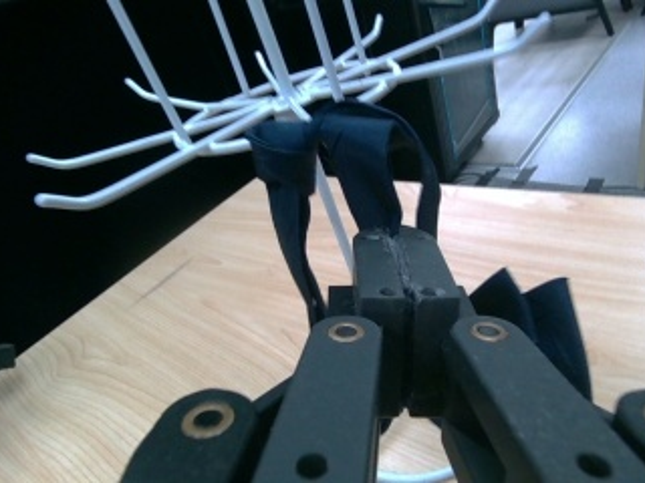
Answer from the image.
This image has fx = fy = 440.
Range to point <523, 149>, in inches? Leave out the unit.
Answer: 69.5
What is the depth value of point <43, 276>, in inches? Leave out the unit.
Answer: 37.3
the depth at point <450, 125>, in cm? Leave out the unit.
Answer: 158.1
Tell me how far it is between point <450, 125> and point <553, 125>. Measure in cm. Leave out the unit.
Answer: 60.6
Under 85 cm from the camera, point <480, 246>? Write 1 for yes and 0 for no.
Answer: 1
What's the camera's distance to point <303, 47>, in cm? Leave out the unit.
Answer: 136.2
